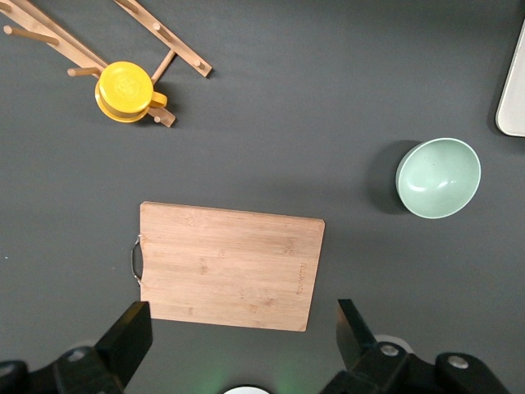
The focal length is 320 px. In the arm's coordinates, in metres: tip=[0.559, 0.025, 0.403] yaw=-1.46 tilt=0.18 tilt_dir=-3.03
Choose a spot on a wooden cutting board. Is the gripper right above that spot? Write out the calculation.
Wooden cutting board: at (226, 267)
Going straight down, the gripper lands at: (258, 175)
Error right in the image ≈ -0.063 m
Error up in the image ≈ -0.172 m
Image right, in the arm's axes = (cos(yaw), sin(yaw)) = (cos(-1.46), sin(-1.46)) = (0.111, -0.994)
Image up, in the arm's axes = (-sin(yaw), cos(yaw)) = (0.994, 0.111)
Move = error right × image right + error up × image up = -0.063 × (0.111, -0.994) + (-0.172) × (0.994, 0.111) = (-0.178, 0.044) m
New position = tip + move = (0.559, 0.025) + (-0.178, 0.044) = (0.381, 0.069) m
Length of the move = √((-0.178)² + 0.044²) = 0.183 m
Lined up (within 0.02 m)? 0.183 ≥ 0.02, so no
